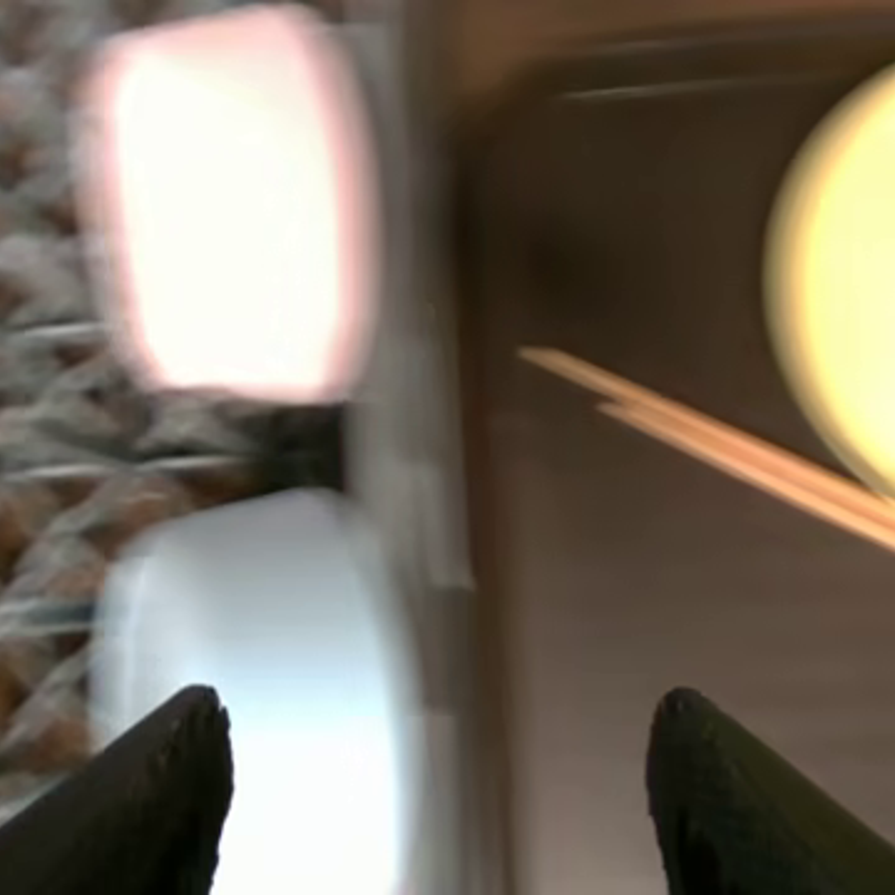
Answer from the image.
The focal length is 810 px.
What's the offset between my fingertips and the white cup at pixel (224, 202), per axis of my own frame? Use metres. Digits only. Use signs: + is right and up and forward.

-0.048, 0.040, 0.128

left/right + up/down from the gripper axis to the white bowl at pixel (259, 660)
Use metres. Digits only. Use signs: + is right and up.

-0.037, -0.050

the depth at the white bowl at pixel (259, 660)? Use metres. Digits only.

0.181

